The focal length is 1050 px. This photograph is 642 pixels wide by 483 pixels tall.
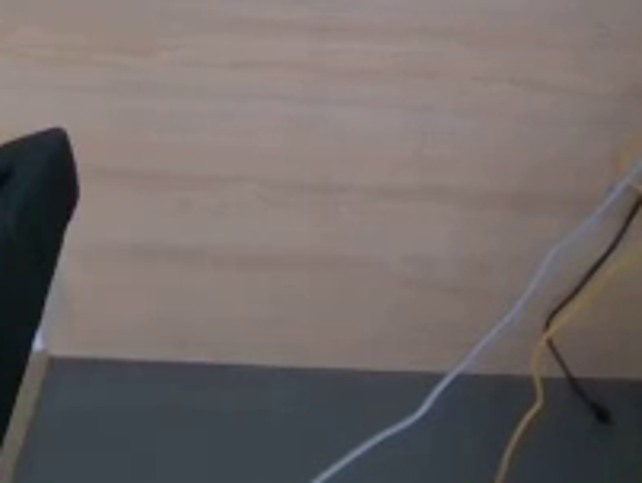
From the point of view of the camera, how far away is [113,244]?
3.901 ft

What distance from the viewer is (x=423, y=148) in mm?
1047

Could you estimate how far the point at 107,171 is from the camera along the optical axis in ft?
3.617

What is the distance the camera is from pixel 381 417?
4.181ft

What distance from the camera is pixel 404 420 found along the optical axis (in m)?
1.271

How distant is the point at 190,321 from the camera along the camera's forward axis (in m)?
1.286

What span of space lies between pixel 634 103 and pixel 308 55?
0.315m

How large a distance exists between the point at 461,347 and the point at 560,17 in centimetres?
49.7

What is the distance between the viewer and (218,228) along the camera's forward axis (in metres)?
1.158

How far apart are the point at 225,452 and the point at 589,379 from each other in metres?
0.458

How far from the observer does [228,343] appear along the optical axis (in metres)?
1.314

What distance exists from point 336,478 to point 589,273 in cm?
37.6

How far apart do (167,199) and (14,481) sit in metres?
0.388

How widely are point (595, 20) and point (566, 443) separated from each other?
0.552 m

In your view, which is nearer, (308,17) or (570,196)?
(308,17)

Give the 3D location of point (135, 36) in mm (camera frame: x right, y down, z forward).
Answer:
(-169, -188, 972)

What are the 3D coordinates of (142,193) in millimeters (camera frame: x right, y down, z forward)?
(-188, -51, 1124)

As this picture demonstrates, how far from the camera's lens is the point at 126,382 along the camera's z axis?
1311 millimetres

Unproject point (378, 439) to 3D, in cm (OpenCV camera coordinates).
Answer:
(6.9, 23.6, 125.8)

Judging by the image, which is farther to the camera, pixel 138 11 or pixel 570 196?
pixel 570 196
